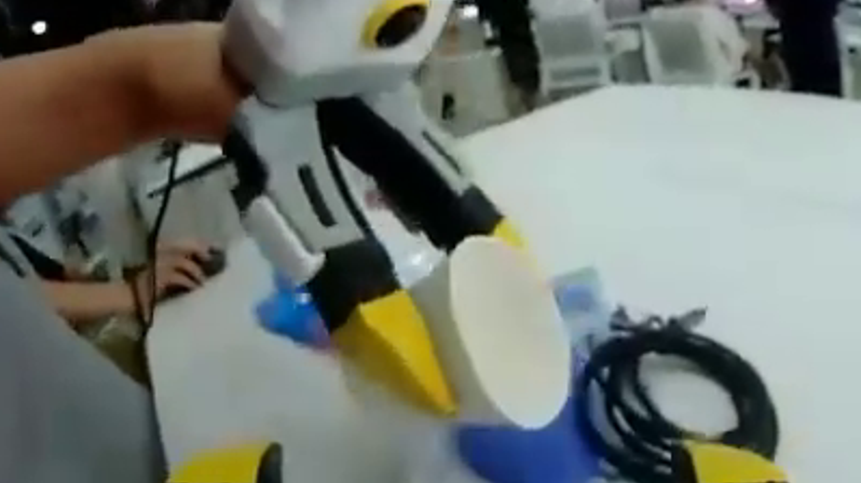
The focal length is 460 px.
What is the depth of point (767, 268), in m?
0.30
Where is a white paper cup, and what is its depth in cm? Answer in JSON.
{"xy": [490, 311], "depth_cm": 16.1}
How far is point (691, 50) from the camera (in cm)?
222.0
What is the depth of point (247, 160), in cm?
14.0
